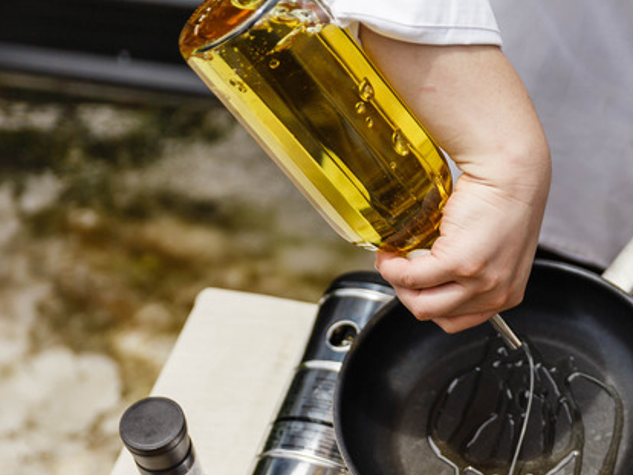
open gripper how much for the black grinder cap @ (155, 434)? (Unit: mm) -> 45 mm.
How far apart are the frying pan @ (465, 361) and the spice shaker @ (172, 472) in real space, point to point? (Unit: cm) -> 23.3 cm.
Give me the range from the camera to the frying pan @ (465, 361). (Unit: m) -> 1.100 m.
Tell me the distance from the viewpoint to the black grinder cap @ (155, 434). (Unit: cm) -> 100.4 cm.
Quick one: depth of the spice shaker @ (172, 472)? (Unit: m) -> 1.023 m.
